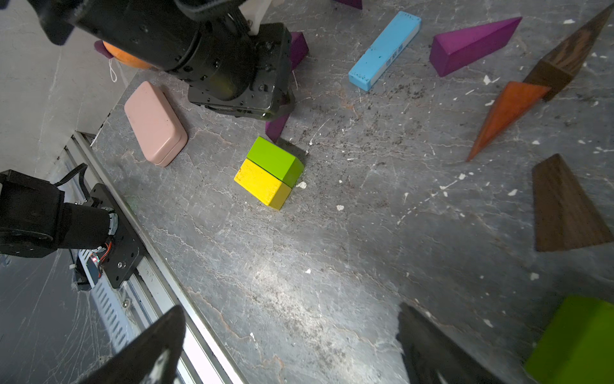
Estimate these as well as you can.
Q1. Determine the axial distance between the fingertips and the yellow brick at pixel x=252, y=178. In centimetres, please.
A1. 16.6cm

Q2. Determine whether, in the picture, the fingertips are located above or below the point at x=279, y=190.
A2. Below

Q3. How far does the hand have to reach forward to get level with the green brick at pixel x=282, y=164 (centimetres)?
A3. 16.2cm

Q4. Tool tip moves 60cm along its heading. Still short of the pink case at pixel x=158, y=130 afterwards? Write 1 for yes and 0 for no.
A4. 0

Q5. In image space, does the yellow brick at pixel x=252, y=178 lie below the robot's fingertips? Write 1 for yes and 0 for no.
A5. 0

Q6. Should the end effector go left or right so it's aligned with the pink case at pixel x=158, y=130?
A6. Left

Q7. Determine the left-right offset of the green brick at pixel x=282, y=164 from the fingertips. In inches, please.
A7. Left by 0.7in

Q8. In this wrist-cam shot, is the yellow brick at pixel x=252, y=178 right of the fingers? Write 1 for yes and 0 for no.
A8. 0

